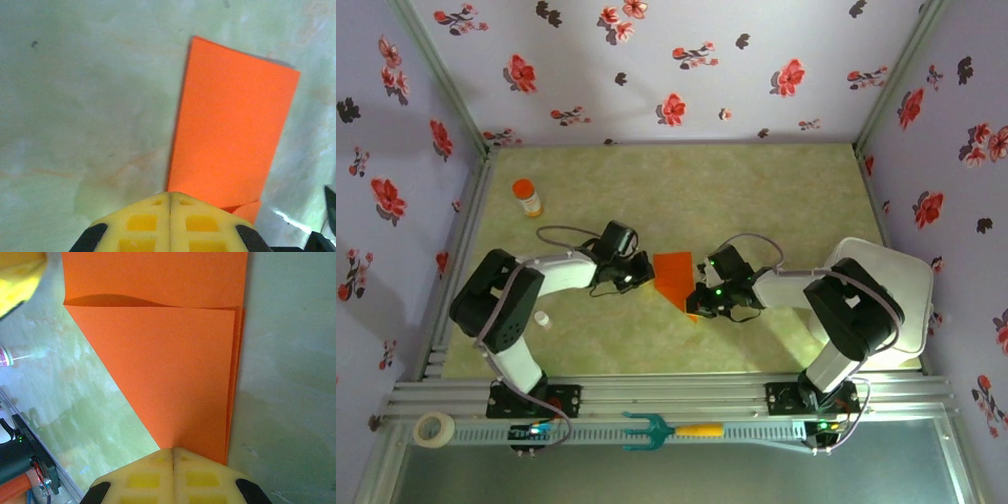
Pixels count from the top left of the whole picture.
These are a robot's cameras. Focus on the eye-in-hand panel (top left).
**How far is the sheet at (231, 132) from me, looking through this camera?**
Around 12.0 cm.

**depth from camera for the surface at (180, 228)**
Around 6.3 cm.

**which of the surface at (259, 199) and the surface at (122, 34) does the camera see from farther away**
The surface at (259, 199).

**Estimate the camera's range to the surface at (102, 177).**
Around 8.0 cm.

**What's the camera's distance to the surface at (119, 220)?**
Around 6.7 cm.

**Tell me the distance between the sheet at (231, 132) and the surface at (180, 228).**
Around 7.2 cm.

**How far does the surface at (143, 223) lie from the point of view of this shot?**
Around 7.3 cm.

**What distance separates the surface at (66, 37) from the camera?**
Around 6.0 cm.

